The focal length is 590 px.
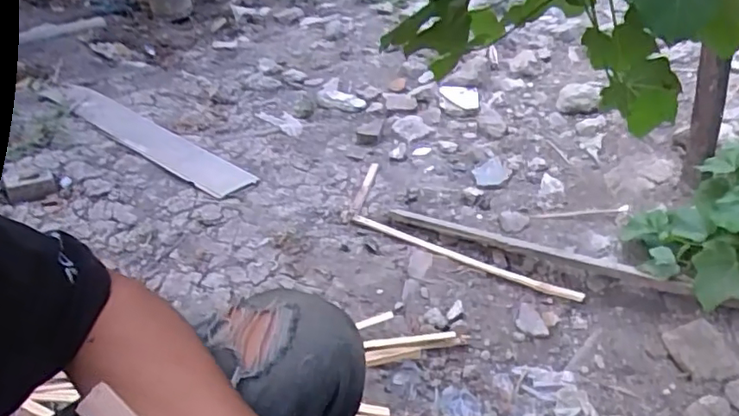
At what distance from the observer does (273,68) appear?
5.847 ft

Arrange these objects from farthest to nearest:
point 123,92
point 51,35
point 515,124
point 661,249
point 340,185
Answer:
point 51,35 > point 123,92 > point 515,124 > point 340,185 > point 661,249

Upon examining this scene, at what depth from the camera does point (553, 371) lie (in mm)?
998

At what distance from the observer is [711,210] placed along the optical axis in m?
0.923

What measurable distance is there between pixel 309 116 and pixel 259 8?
2.634 feet

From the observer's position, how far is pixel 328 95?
63.91 inches

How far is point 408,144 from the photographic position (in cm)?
149.1

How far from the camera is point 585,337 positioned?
1.040 metres

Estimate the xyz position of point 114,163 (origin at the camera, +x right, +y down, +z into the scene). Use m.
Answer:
(-0.605, -0.105, 1.398)

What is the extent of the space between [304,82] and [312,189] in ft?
1.569

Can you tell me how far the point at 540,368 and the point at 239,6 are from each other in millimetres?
1756

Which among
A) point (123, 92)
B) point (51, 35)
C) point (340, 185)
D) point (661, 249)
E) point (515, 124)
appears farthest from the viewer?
point (51, 35)

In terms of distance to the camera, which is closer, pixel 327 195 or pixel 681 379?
pixel 681 379

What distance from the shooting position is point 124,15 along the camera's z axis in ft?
7.452

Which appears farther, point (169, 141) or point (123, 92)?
point (123, 92)

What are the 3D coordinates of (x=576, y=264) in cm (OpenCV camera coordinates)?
(39.1, 10.7, 111.4)

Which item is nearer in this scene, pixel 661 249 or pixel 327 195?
pixel 661 249

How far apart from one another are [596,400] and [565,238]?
0.383 metres

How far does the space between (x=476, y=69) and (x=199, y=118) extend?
0.780 meters

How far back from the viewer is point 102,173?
136.3 centimetres

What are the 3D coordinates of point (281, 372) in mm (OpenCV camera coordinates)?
(-64, 118, 424)

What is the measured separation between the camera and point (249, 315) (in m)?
0.448

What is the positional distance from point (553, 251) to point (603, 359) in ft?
0.764
